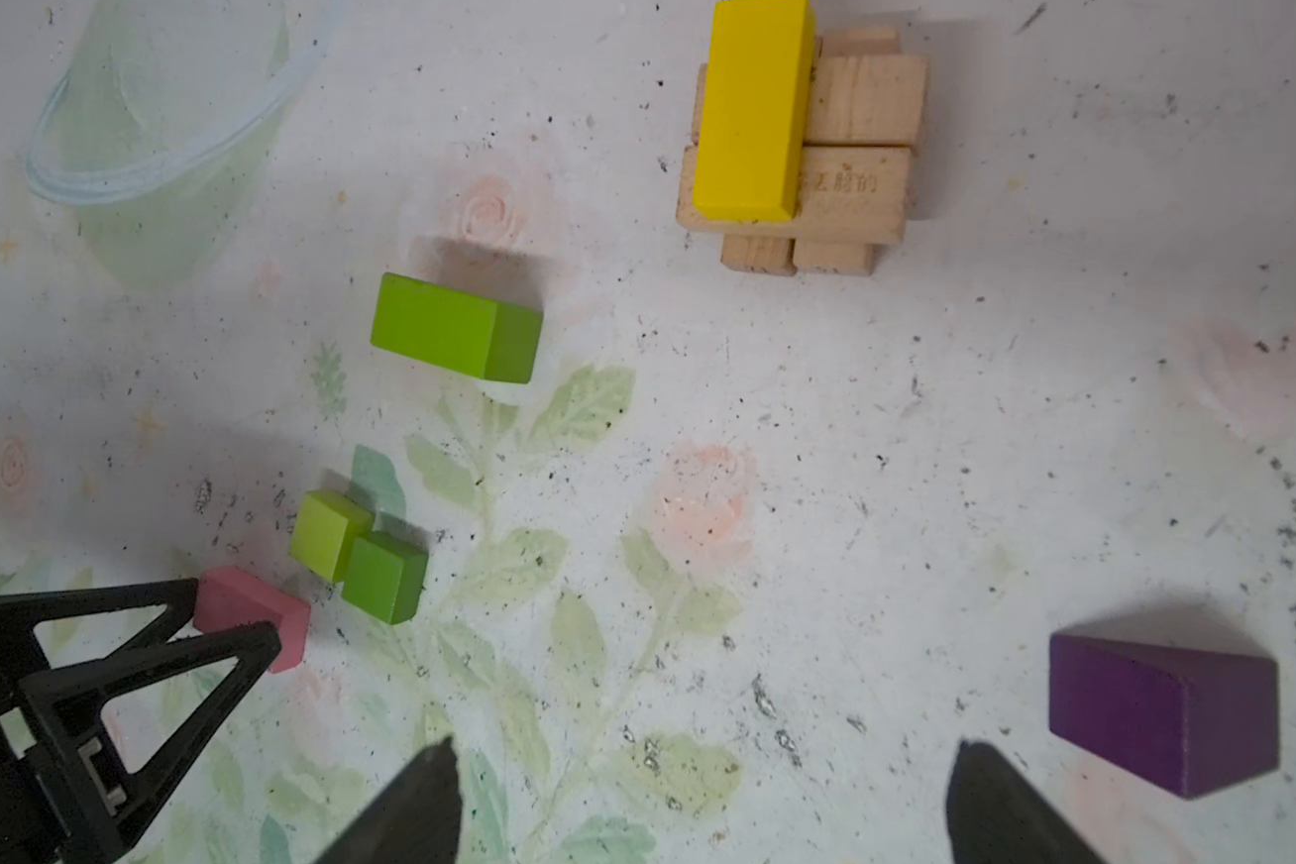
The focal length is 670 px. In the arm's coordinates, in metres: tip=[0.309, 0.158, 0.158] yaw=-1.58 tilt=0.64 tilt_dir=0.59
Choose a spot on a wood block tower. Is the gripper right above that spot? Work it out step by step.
Wood block tower: at (863, 103)
Where the gripper would land: (863, 575)
Error right in the picture ≈ 0.007 m
Error up in the picture ≈ 0.141 m
Picture right, in the arm's axes = (cos(yaw), sin(yaw)) = (cos(-1.58), sin(-1.58)) = (-0.009, -1.000)
Picture up, in the arm's axes = (-sin(yaw), cos(yaw)) = (1.000, -0.009)
Move = error right × picture right + error up × picture up = 0.007 × (-0.009, -1.000) + 0.141 × (1.000, -0.009) = (0.141, -0.008) m
Target = tip + move = (0.309, 0.158) + (0.141, -0.008) = (0.450, 0.150) m
Length of the move = √(0.141² + (-0.008)²) = 0.141 m
Lined up (within 0.02 m)? 0.141 ≥ 0.02, so no
